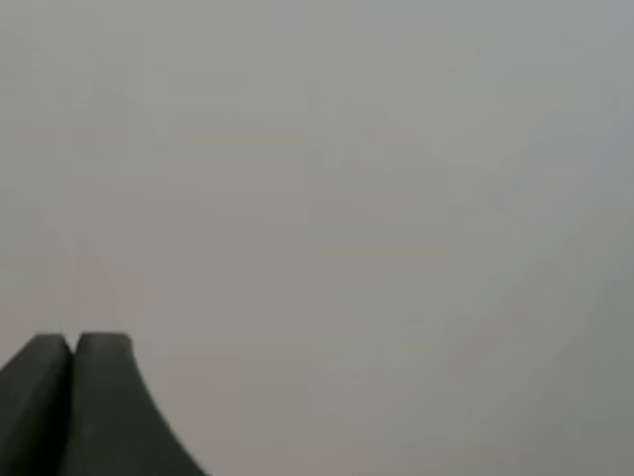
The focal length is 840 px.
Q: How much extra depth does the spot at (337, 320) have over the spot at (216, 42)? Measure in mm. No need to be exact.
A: 69 millimeters
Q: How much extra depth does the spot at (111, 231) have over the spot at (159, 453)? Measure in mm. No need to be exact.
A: 266 millimeters
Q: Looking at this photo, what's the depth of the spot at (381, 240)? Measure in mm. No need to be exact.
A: 393 millimeters
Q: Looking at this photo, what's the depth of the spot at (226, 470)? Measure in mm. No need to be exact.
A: 407 millimeters
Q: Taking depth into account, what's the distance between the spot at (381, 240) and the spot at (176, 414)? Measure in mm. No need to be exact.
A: 122 millimeters
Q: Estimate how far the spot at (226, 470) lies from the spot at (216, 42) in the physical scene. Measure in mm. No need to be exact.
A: 202 millimeters
